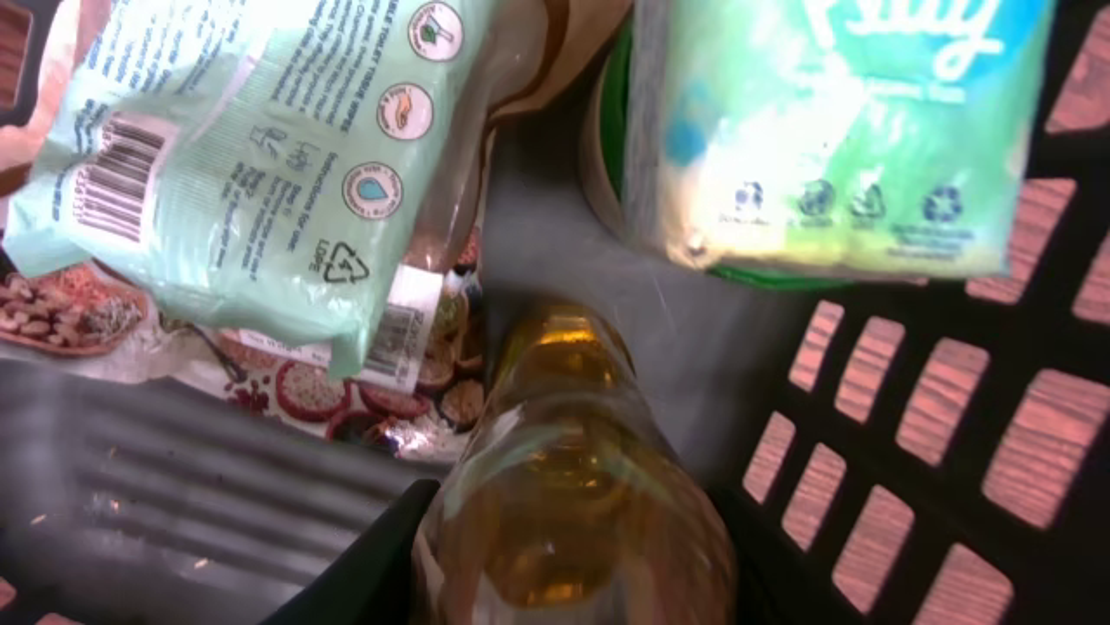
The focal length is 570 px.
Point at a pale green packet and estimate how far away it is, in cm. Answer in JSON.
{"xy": [261, 157], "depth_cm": 11.9}
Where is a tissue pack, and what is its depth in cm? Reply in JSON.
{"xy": [833, 120], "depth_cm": 6.9}
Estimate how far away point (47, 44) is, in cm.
14.3
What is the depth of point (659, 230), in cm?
7.6
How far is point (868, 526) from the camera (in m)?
0.127
